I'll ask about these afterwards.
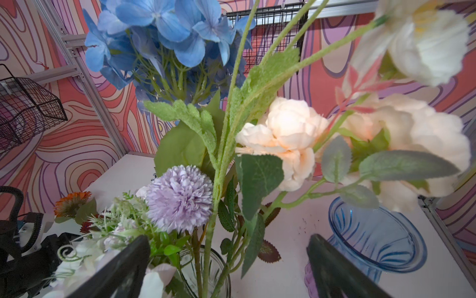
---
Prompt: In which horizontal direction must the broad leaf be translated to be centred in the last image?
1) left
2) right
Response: 1

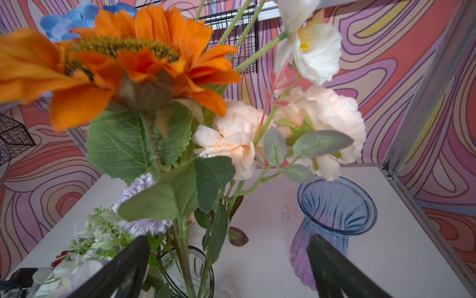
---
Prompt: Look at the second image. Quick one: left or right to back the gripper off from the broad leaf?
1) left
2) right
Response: 1

